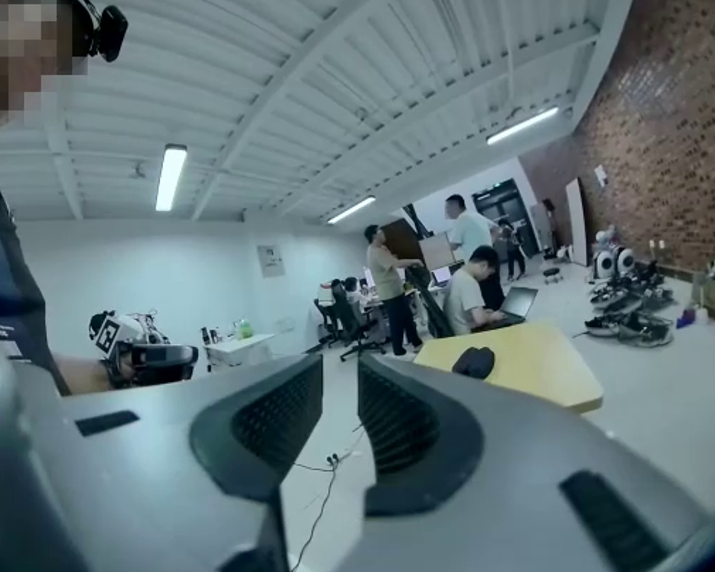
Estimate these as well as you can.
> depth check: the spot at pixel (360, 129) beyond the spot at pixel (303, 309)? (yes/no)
no
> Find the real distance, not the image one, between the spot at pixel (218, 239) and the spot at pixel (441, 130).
4.09 m
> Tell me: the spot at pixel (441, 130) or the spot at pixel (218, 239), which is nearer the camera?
the spot at pixel (441, 130)
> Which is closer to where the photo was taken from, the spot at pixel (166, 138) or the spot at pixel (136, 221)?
the spot at pixel (166, 138)
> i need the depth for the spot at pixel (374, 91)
1.71 m
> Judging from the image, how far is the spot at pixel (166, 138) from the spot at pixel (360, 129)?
2.32 m
